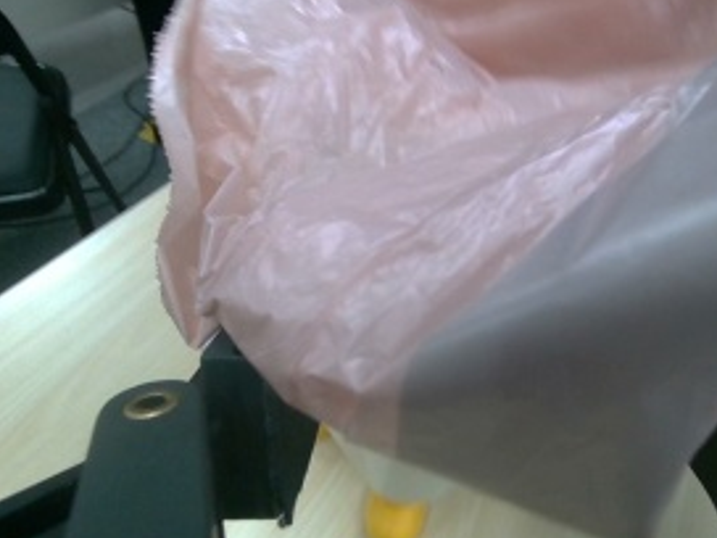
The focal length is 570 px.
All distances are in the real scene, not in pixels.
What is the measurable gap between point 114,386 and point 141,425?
0.368m

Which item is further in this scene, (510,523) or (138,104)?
(138,104)

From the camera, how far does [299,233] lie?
3.32 inches

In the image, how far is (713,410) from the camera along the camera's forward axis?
0.215 feet

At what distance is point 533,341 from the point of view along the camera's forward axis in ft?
0.211

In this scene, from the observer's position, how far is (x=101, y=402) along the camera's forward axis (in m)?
0.397

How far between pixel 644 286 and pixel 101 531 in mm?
59

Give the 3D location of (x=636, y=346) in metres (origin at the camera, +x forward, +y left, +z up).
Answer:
(0.063, -0.032, -0.009)

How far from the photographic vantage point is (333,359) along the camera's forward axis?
0.071 metres

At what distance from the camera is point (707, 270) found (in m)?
0.059

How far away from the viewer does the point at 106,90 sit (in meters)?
1.835

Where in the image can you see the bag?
(462, 207)

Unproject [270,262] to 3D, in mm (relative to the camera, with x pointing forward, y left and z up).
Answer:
(82, 12, 1)

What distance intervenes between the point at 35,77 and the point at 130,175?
0.741 metres

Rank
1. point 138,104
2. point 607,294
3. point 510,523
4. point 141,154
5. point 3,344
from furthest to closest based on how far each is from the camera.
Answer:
1. point 138,104
2. point 141,154
3. point 3,344
4. point 510,523
5. point 607,294

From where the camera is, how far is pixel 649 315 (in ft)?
0.201

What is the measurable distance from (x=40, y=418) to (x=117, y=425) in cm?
37.1

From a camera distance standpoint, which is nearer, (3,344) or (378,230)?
(378,230)
